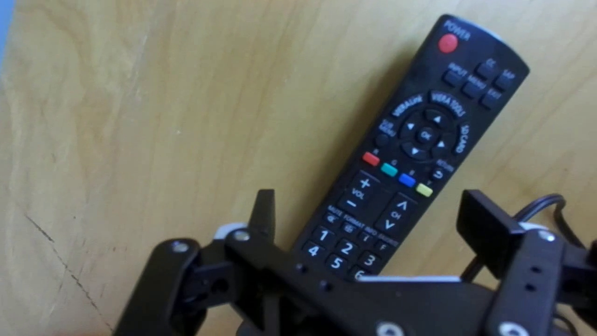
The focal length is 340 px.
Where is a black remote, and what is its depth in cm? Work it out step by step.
Location: (467, 73)
Edge pixels: (372, 127), (449, 177)
Size in the image = √((449 - 372)² + (177 - 127)²) = 92 px
Real size ≈ 4.8 cm
Distance from the camera = focal length × real size / size in the image = 340 × 4.8 / 92 = 17.7 cm
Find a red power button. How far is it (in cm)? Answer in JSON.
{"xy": [448, 41], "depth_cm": 15.9}
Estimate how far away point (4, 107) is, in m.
0.20
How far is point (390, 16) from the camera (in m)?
0.18
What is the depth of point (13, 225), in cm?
21.7
